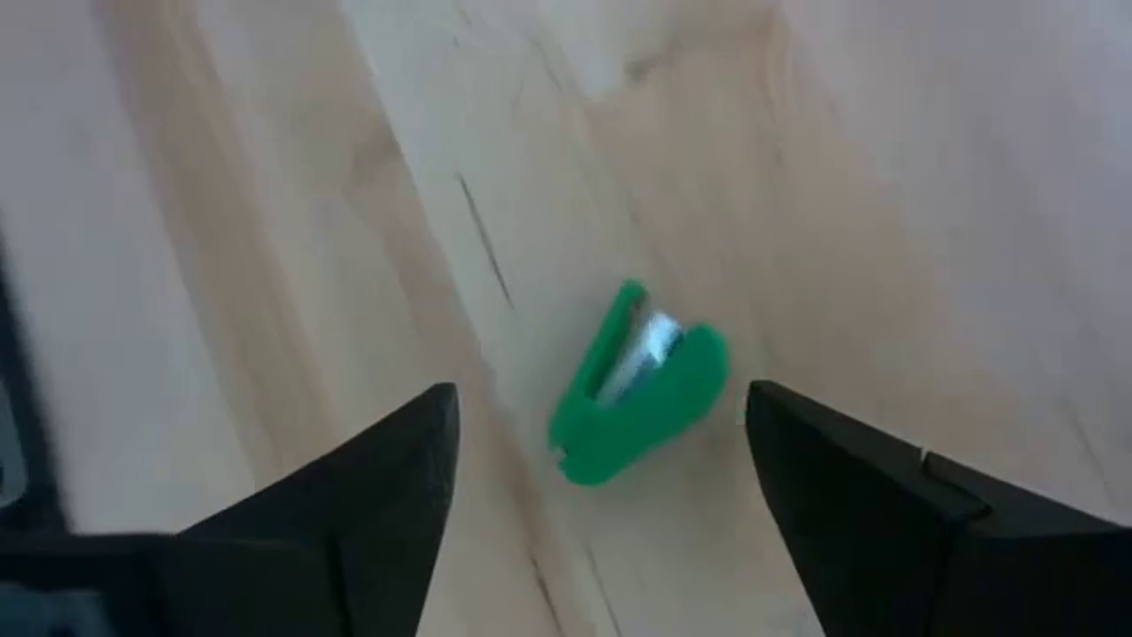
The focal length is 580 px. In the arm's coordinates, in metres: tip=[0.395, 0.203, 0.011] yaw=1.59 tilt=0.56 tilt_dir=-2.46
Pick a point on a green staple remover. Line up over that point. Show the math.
Green staple remover: at (639, 383)
Spot straight below the gripper: (617, 416)
Error right in the image ≈ 0.004 m
Error up in the image ≈ 0.006 m
Image right, in the arm's axes = (cos(yaw), sin(yaw)) = (cos(1.59), sin(1.59)) = (-0.019, 1.000)
Image up, in the arm's axes = (-sin(yaw), cos(yaw)) = (-1.000, -0.019)
Move = error right × image right + error up × image up = 0.004 × (-0.019, 1.000) + 0.006 × (-1.000, -0.019) = (-0.006, 0.004) m
Goal = tip + move = (0.395, 0.203) + (-0.006, 0.004) = (0.389, 0.207) m
Length of the move = √((-0.006)² + 0.004²) = 0.007 m
Lined up to begin with (within 0.02 m)? 0.007 < 0.02, so yes
